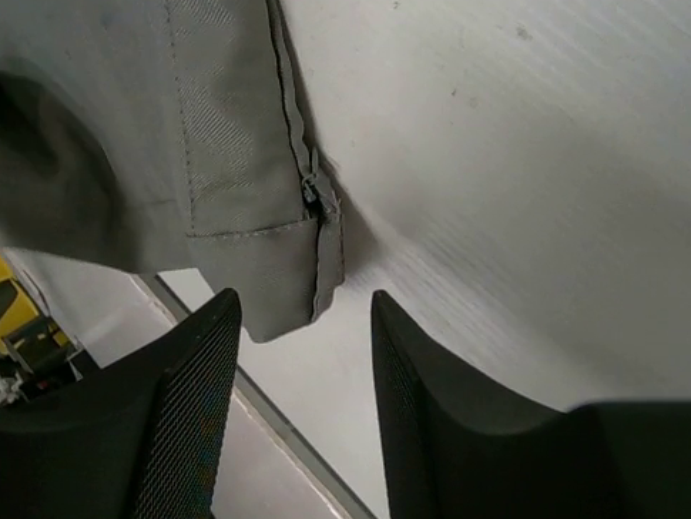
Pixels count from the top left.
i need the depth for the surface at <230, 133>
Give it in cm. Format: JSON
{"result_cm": 17.0}
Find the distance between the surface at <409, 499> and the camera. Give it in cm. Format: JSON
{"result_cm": 8.2}
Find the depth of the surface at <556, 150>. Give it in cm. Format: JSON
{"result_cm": 12.4}
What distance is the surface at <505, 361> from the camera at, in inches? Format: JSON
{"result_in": 7.0}
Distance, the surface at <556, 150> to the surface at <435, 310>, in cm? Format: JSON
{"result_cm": 7.7}
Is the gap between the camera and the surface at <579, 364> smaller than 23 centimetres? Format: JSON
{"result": true}
